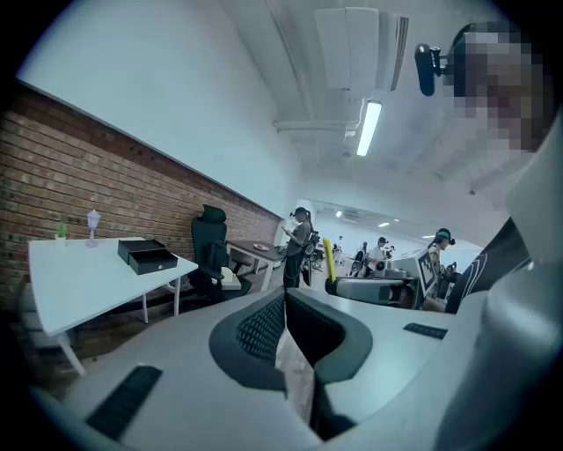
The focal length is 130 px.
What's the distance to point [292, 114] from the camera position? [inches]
Approx. 83.5 inches

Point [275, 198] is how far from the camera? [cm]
Approx. 276.5 centimeters

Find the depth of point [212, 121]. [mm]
Approx. 1003 millimeters

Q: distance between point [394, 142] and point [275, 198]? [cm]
Approx. 284.9 centimeters

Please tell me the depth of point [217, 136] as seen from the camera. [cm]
Approx. 112.6 centimeters

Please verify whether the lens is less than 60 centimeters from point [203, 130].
No

